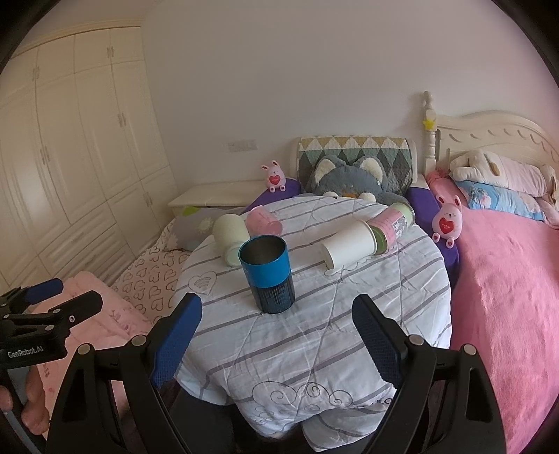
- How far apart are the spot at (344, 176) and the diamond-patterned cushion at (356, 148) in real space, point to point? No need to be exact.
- Taking depth into account, the spot at (344, 176) and the diamond-patterned cushion at (356, 148) are 0.22 metres apart.
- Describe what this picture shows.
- A black gripper with blue pads reaches toward several cups on a pale bedspread in a bedroom with white wardrobes, plush toys and pink bedding.
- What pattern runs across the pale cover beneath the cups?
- It has grey stripes, along with some curly line drawings.
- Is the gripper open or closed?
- The gripper is open.
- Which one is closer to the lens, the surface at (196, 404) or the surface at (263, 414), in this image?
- Measured from the camera, the closer of the surface at (196, 404) and the surface at (263, 414) is the surface at (263, 414).
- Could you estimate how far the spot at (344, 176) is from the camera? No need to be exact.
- The depth at the spot at (344, 176) is 0.99 metres.
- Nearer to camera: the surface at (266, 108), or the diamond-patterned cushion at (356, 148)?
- Between the surface at (266, 108) and the diamond-patterned cushion at (356, 148), the one more in the foreground is the diamond-patterned cushion at (356, 148).
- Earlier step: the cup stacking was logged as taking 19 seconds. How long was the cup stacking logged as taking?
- 19 seconds
